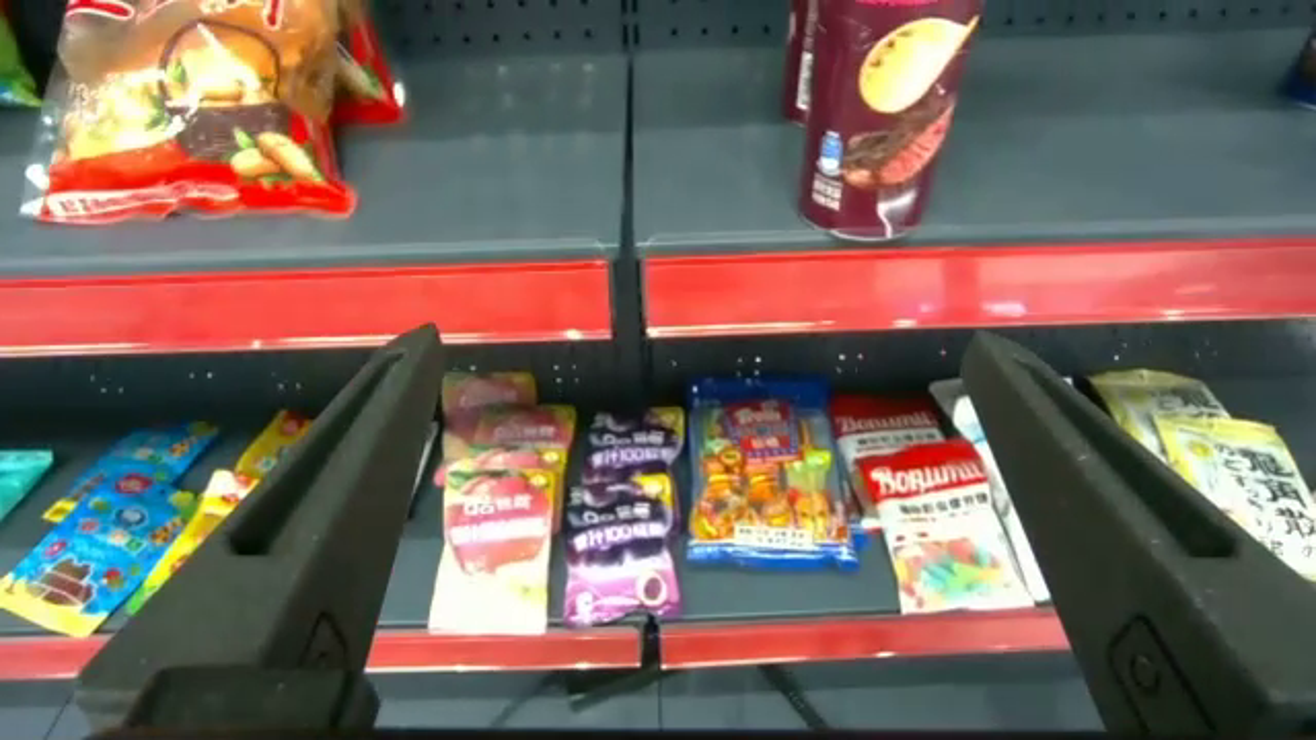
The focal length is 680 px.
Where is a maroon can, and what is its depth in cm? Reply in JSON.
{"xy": [889, 42], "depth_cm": 28.0}
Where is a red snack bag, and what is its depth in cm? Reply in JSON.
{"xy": [190, 99], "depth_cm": 35.5}
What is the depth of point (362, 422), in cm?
10.1
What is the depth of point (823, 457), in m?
0.71
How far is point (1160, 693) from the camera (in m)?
0.08
